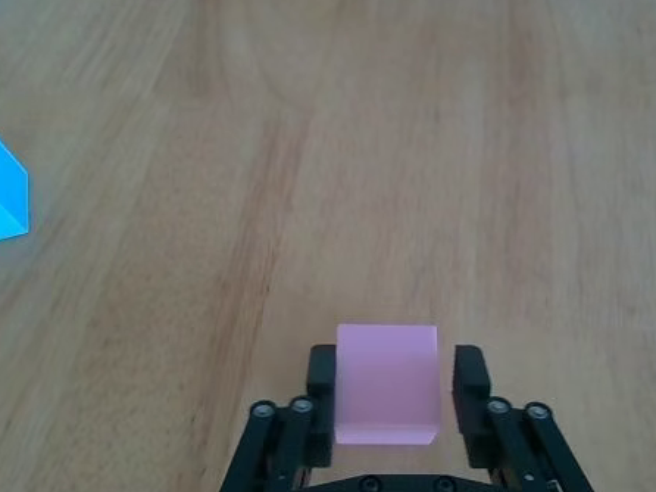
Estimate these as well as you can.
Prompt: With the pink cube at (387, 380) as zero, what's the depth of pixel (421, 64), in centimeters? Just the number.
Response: 10.1

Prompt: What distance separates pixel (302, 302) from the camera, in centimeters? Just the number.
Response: 21.5

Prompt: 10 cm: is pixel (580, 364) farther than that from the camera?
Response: yep

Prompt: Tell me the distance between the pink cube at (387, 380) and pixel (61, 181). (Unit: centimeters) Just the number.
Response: 16.4

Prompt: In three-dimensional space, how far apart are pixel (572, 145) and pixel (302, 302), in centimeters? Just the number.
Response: 13.4

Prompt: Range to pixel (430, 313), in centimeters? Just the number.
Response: 21.1

